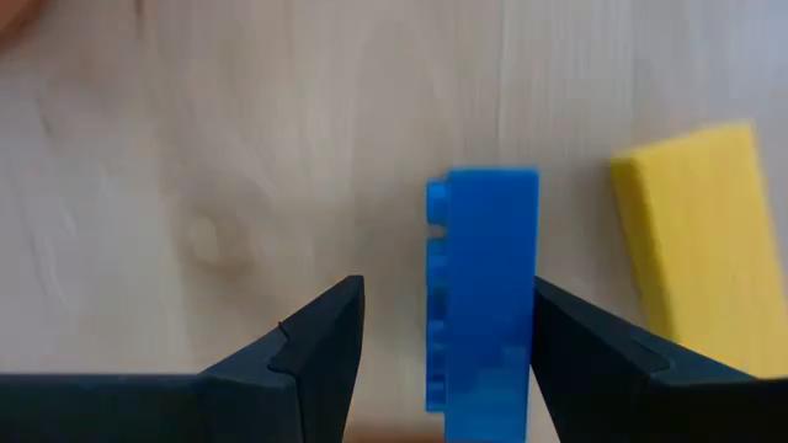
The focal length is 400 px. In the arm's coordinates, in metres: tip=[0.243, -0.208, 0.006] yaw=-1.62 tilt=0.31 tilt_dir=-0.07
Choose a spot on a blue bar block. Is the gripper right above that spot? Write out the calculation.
Blue bar block: pixel (483, 309)
Going straight down, the gripper lands at: (434, 293)
Error right in the picture ~ 0.009 m
Error up in the picture ~ 0.000 m
Picture right, in the arm's axes = (cos(yaw), sin(yaw)) = (cos(-1.62), sin(-1.62)) = (-0.049, -0.999)
Picture up, in the arm's axes = (-sin(yaw), cos(yaw)) = (0.999, -0.049)
Move = error right * picture right + error up * picture up = 0.009 * (-0.049, -0.999) + 0.000 * (0.999, -0.049) = (0.000, -0.009) m
Goal = tip + move = (0.243, -0.208) + (0.000, -0.009) = (0.243, -0.217) m
Distance to move = sqrt(0.000**2 + (-0.009)**2) = 0.009 m
Lined up (within 0.02 m)? 0.009 < 0.02, so yes
